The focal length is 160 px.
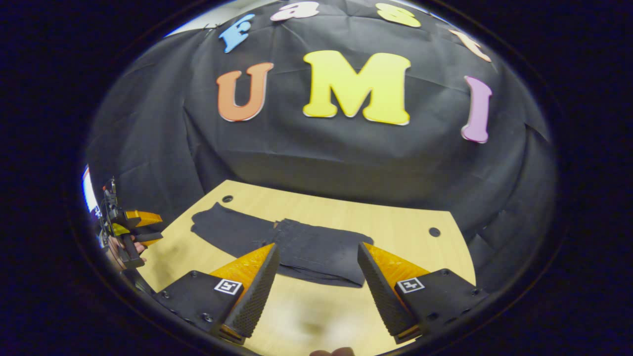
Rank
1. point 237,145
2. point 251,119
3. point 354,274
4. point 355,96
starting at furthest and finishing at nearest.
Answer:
point 237,145, point 251,119, point 355,96, point 354,274

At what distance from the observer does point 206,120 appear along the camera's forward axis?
572mm

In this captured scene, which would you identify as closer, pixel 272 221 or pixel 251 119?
pixel 272 221

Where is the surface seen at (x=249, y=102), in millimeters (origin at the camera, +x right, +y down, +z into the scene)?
(-281, -371, 536)

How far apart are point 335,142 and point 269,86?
1.184 ft

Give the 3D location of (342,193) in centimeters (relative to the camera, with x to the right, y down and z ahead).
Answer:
(10.0, 5.0, 63.8)

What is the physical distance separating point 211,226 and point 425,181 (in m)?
0.81

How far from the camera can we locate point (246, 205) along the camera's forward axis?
0.59 meters

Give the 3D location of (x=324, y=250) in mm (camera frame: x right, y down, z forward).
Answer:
(16, 190, 358)

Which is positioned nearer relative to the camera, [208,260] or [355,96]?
[208,260]

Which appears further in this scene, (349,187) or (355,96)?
(349,187)

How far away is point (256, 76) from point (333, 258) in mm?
753

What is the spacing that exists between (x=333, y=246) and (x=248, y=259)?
0.981 feet

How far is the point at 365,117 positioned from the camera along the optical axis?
0.46 meters

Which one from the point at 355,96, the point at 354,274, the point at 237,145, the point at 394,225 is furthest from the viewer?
the point at 237,145

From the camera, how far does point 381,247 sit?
416 mm

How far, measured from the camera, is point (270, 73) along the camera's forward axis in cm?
45.9

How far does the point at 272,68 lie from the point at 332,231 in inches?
26.99

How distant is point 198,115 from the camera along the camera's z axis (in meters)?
0.54

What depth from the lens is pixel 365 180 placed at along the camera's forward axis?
1.892 feet

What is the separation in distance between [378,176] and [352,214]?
18.6 centimetres

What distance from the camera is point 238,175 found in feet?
2.46

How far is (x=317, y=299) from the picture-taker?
27.4cm
